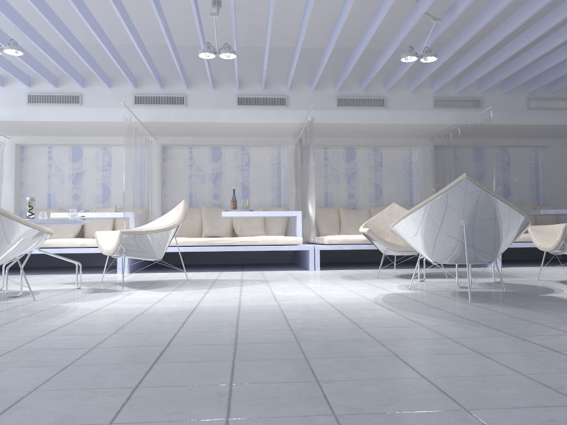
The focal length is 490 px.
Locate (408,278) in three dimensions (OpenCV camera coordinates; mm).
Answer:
(1154, 612, 4539)

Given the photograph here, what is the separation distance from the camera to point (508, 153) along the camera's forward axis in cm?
833

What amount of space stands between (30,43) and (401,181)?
5.87 meters

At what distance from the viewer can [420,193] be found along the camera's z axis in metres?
8.11

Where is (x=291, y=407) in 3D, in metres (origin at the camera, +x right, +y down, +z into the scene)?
(0.02, 0.44, 1.11)

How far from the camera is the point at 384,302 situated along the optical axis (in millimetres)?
2862

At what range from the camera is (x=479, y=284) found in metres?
3.93

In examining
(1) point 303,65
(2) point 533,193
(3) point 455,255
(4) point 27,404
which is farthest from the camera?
(2) point 533,193

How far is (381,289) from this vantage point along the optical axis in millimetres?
3635

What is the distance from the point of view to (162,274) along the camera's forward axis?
541 cm

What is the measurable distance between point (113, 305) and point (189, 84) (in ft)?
14.9

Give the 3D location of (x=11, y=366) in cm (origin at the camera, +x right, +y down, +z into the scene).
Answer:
(-83, 47, 150)

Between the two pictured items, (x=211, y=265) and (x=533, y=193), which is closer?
(x=211, y=265)

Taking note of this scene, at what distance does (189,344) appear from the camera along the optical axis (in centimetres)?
179

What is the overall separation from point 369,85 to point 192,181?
313cm

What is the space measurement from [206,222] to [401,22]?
3.90m

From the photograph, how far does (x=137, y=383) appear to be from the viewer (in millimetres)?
1303

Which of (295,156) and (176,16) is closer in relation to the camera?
(176,16)

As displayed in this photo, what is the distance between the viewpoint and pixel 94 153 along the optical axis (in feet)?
25.6

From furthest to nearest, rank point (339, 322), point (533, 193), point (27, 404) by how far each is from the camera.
point (533, 193)
point (339, 322)
point (27, 404)

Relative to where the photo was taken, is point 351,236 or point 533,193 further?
point 533,193

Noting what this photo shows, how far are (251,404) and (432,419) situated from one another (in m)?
0.40

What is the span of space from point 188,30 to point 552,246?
16.1 feet
